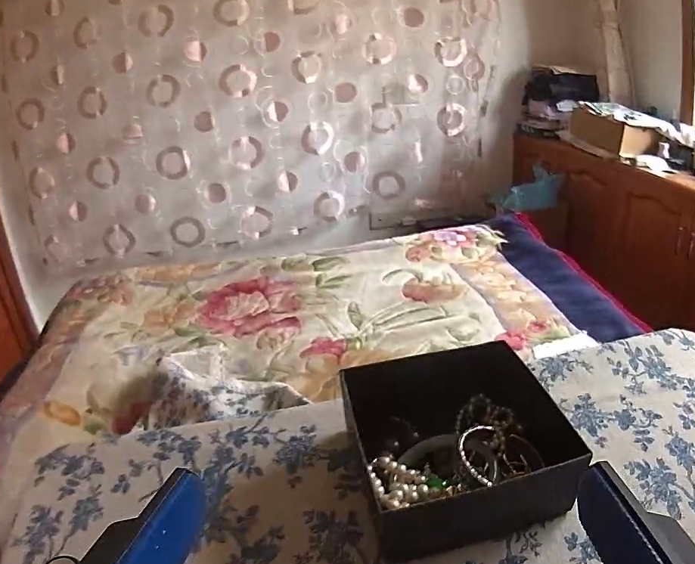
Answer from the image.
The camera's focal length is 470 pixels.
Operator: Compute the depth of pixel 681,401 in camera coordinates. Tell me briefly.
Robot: That's 0.32 meters.
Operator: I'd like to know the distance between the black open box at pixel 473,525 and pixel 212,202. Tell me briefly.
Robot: approx 1.97 meters
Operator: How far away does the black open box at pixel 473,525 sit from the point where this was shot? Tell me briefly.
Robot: Roughly 0.23 meters from the viewpoint.
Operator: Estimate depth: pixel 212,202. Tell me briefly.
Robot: Approximately 2.01 meters.
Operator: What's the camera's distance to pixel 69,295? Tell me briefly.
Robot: 1.24 meters.
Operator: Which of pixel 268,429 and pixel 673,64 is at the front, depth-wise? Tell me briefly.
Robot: Going with pixel 268,429.
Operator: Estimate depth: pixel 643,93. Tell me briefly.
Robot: It's 1.69 meters away.
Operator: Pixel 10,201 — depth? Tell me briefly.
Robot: 1.75 meters, roughly.
